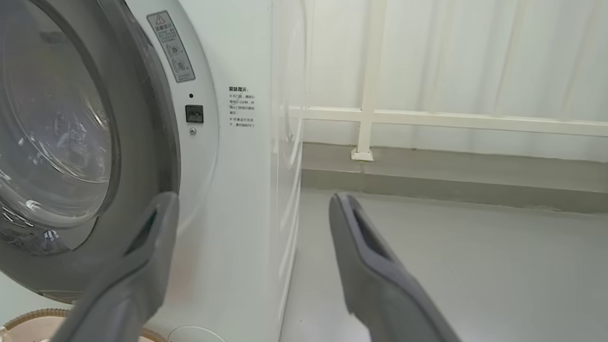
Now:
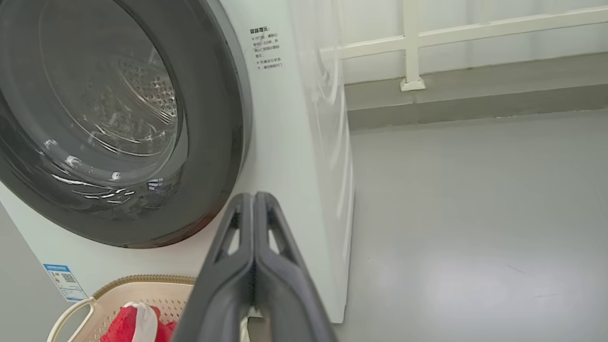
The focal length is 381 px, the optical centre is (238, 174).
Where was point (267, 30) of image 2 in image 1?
[245, 91]
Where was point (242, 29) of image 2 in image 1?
[221, 85]
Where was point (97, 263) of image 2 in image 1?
[16, 288]
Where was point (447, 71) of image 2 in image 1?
[394, 148]
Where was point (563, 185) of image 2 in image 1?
[484, 273]
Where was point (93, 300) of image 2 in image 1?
[3, 330]
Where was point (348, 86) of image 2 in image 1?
[305, 145]
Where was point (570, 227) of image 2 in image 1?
[486, 316]
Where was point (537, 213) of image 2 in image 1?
[459, 297]
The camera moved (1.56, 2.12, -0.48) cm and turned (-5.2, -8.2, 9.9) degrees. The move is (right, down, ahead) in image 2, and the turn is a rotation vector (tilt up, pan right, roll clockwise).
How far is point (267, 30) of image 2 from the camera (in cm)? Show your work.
Match in image 1: (245, 91)
Lens distortion: small
With the camera's turn undone = (245, 91) rotated by (5.2, 8.2, -9.9) degrees = (283, 48)
Disparity in y = 48 − 30 = 18 px
Pixels from centre = 48 − 174 = -126 px
Depth = (focal length × move down − pixels from centre × move ahead) / disparity = (381 × 2.12 − (-126) × (-0.48)) / 18 = (807.72 − 60.48) / 18 = 747.24 / 18 = 41.5 cm
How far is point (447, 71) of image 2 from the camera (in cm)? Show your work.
Match in image 1: (394, 148)
Lens distortion: small
With the camera's turn undone = (394, 148) rotated by (5.2, 8.2, -9.9) degrees = (454, 76)
Disparity in x = 454 − 447 = 7 px, too small to triangulate
Depth by eye ≈ 137.2 cm
